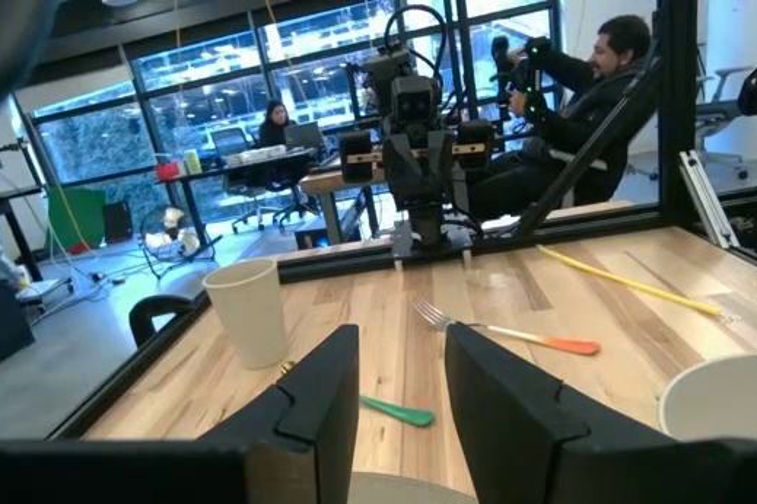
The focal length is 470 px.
Which way would a fan aimed from the silver metal fork at (581, 344) at the slim green-handled utensil at (419, 417) push the air, left or right as seen by the camera?
=> Left.
If the slim green-handled utensil at (419, 417) were pushed directly away from the silver metal fork at (581, 344), would it move to the left or right in the image?
=> Left.
